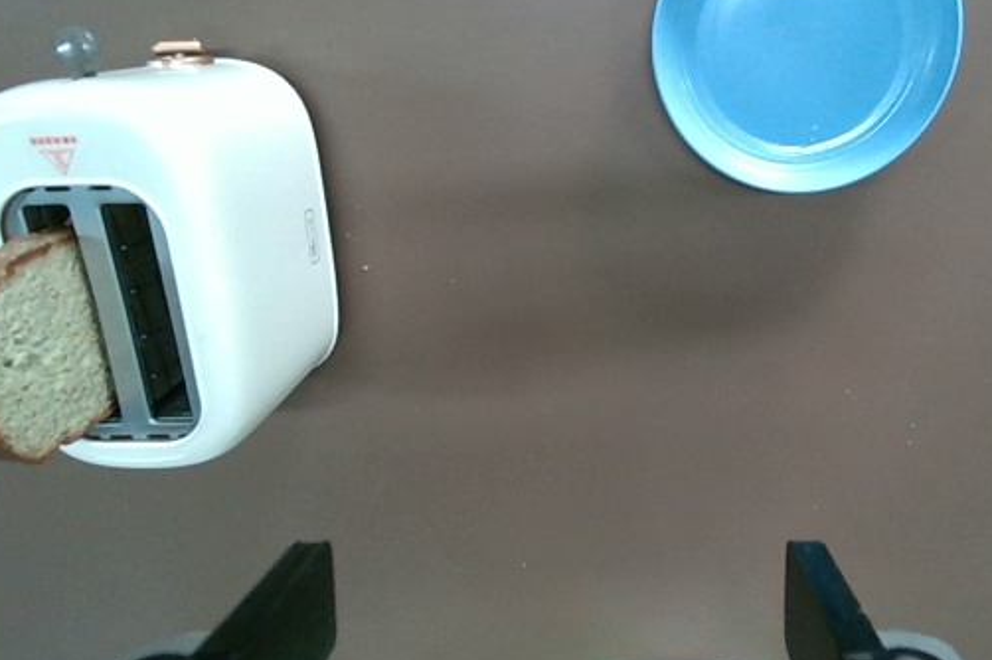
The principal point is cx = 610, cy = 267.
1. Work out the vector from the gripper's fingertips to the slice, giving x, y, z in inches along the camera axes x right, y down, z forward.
(-11.0, -0.5, 8.7)
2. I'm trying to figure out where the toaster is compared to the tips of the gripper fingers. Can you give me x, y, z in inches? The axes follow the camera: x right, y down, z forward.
(-8.4, -4.6, 8.8)
